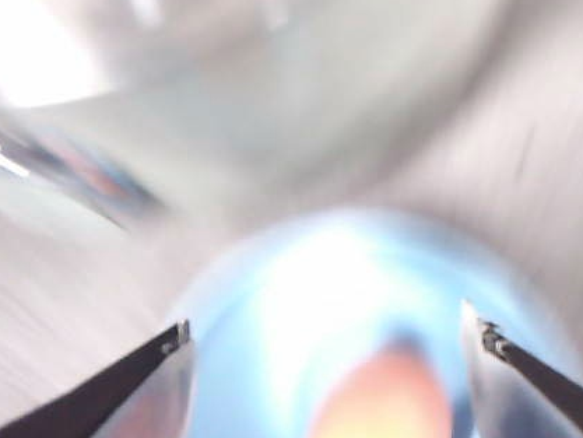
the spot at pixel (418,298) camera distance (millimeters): 189
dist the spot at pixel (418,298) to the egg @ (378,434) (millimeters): 41
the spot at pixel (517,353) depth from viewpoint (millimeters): 113
